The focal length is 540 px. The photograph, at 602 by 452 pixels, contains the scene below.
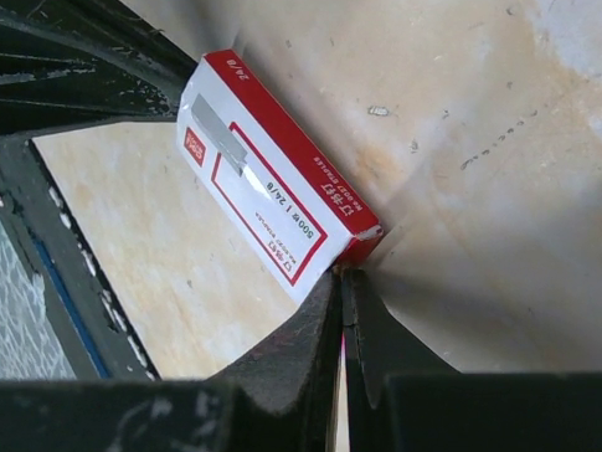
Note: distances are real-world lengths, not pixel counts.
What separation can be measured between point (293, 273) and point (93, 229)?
189mm

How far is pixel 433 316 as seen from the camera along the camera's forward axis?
0.440 ft

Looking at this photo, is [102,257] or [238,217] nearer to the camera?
[238,217]

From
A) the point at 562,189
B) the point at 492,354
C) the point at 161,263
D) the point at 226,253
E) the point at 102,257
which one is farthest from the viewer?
the point at 102,257

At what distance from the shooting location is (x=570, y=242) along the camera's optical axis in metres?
0.101

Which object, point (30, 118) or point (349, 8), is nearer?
point (349, 8)

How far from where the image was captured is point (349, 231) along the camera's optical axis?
0.437ft

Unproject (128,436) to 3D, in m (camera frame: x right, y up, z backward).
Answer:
(-0.010, -0.012, -0.033)

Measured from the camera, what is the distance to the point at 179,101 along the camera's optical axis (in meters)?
0.164

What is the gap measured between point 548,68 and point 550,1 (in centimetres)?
1.2

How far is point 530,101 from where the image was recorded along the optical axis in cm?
9.8

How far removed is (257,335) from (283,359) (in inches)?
4.81

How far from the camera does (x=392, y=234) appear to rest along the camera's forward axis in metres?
0.137

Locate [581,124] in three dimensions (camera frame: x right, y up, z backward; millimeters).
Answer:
(51, 18, -92)

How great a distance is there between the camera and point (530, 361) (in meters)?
0.116

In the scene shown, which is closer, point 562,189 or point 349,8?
point 562,189

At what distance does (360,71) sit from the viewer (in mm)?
128

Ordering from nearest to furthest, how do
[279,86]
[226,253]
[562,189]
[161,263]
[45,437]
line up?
[45,437]
[562,189]
[279,86]
[226,253]
[161,263]

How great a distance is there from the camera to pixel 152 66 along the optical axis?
0.154 m

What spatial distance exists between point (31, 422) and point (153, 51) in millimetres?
141

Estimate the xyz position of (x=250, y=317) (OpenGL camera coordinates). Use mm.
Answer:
(-18, -34, -205)

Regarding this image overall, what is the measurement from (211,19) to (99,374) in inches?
10.38
